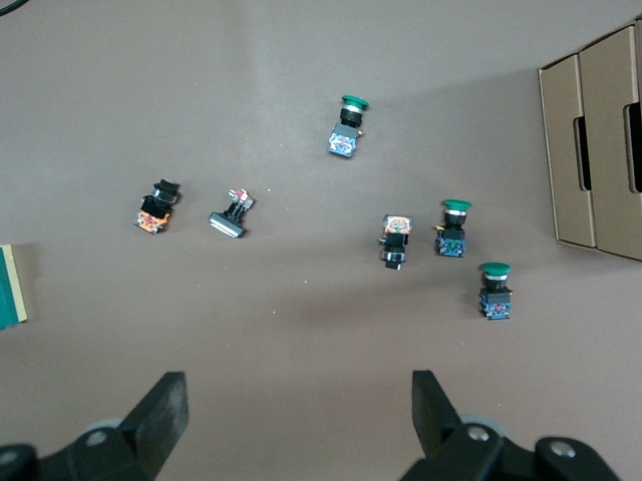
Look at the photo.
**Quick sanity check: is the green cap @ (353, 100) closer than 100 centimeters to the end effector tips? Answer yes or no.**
Yes.

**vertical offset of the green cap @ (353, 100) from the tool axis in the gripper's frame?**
Up by 20.5 centimeters.

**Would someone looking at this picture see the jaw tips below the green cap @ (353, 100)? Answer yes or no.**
Yes.

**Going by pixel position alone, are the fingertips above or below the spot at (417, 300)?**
Below.

